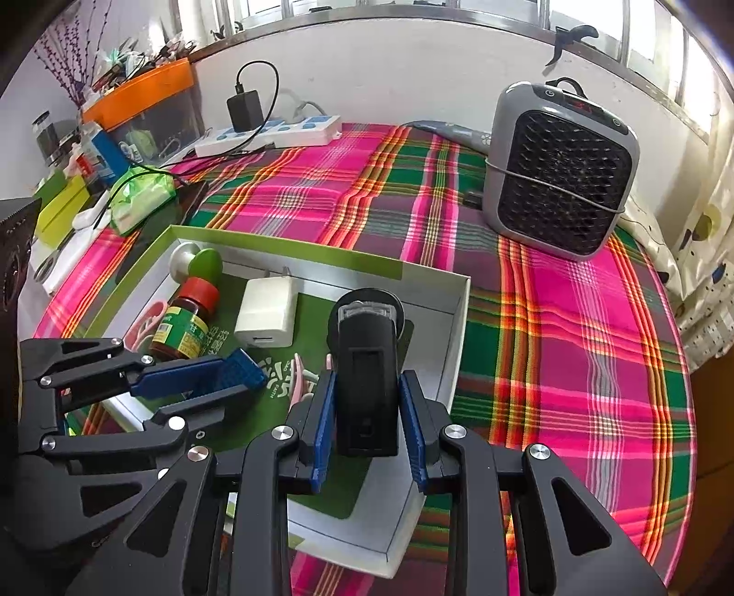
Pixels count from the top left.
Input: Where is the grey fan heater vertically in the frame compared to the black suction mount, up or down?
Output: up
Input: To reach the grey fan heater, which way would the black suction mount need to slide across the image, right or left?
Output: right
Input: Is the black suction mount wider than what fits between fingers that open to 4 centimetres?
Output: no
